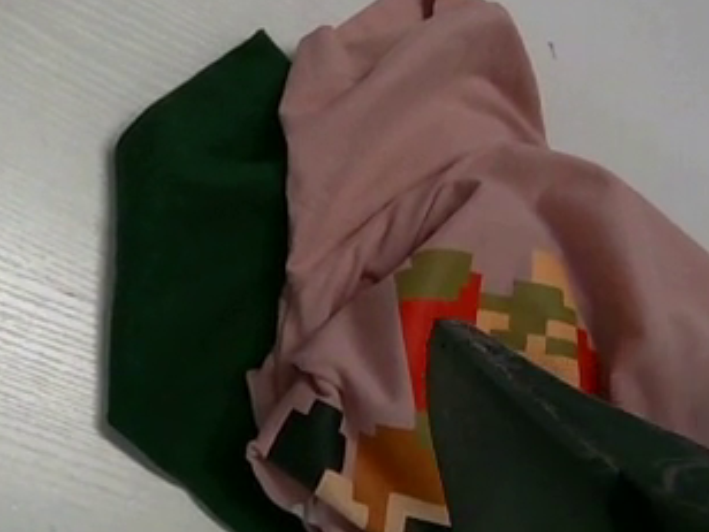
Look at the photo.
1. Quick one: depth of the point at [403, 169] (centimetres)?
41.0 centimetres.
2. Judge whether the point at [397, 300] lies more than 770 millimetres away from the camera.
No.
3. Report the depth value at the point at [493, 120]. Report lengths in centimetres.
45.1 centimetres.
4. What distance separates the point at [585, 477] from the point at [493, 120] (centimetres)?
37.4 centimetres.
